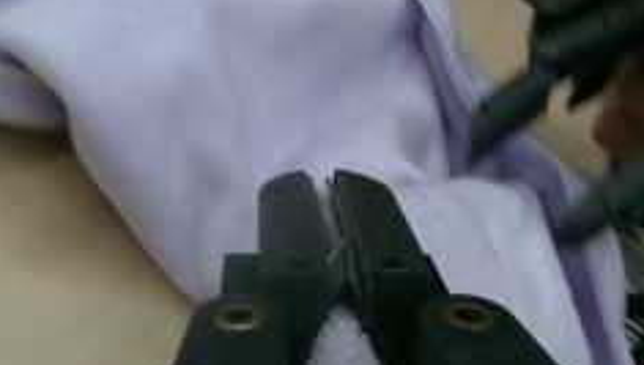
[request] Is the spot at <198, 300> out past 260 mm from the camera?
Options: No | Yes
[reply] No
[request] How far back from the lens is the spot at <80, 12>?
Options: 173 mm | 321 mm
[reply] 173 mm
[request] Given the spot at <105, 209> and the spot at <100, 344>, return the one farther from the camera.
Options: the spot at <100, 344> | the spot at <105, 209>
[reply] the spot at <105, 209>
[request] What's the range from the camera to the spot at <75, 273>?
Options: 88 mm | 164 mm | 306 mm
[reply] 164 mm
[request] How far is it from the spot at <50, 97> over to the spot at <143, 111>?
Options: 35 mm | 18 mm
[reply] 35 mm
[request] Has the spot at <50, 97> got more than 400 mm of space between it and the camera?
Options: No | Yes
[reply] No
[request] Compute the depth of the spot at <143, 111> in camera coordinates.
Options: 169 mm | 570 mm | 92 mm | 310 mm
[reply] 169 mm
[request] Straight-line distance, the spot at <80, 12> to the spot at <105, 209>?
Options: 39 mm | 94 mm | 61 mm
[reply] 61 mm
